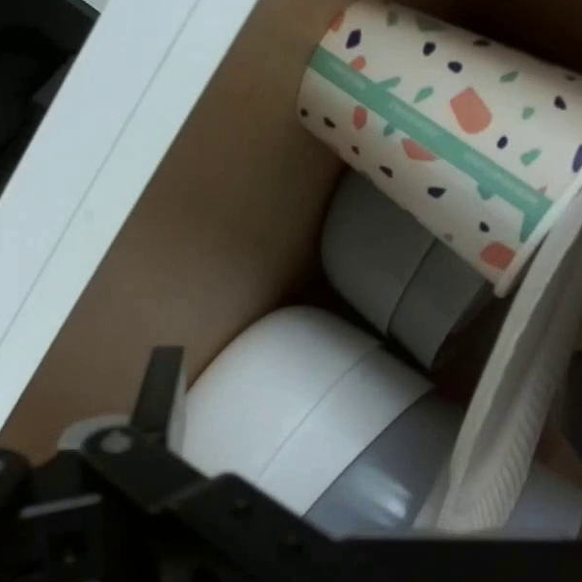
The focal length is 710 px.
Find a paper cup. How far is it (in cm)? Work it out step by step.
Location: (476, 130)
Edge pixels: (333, 21), (572, 195)
Apparent span = √((572 − 333)² + (195 − 21)²) = 296 px
Actual span ≈ 11.0 cm
Depth = focal length × actual span / apparent span = 710 × 11.0 / 296 = 26.4 cm
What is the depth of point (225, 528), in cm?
8.7
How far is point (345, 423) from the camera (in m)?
0.367
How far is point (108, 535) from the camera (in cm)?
11.5
